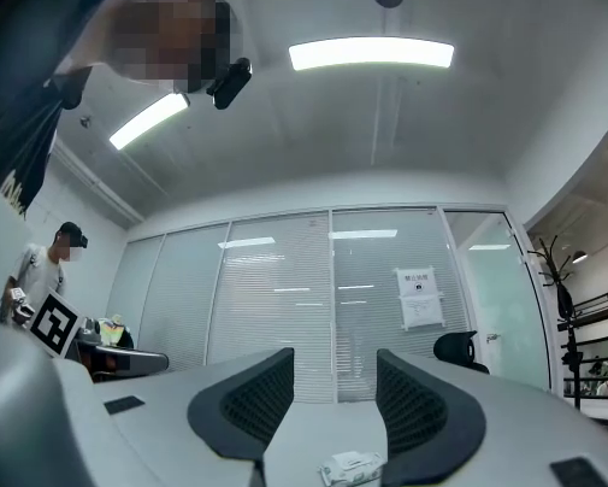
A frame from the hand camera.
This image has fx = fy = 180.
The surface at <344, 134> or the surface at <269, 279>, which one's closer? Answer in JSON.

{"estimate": "surface at <269, 279>"}

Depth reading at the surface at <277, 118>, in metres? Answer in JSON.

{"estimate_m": 2.2}

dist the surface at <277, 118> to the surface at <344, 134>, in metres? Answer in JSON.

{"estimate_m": 0.9}

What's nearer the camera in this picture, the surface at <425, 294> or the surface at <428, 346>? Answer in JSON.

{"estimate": "surface at <428, 346>"}

